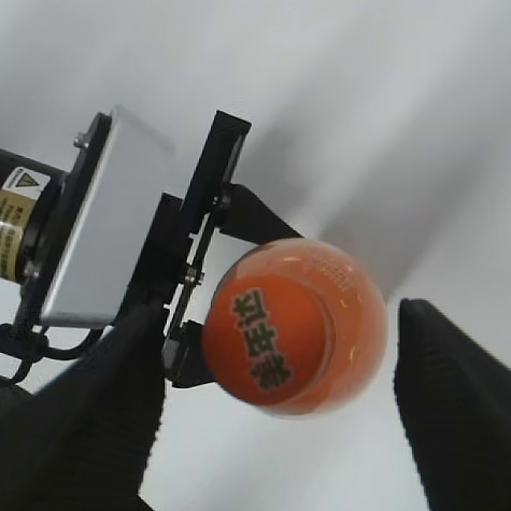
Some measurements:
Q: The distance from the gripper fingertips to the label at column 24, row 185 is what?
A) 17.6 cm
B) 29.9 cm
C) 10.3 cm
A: A
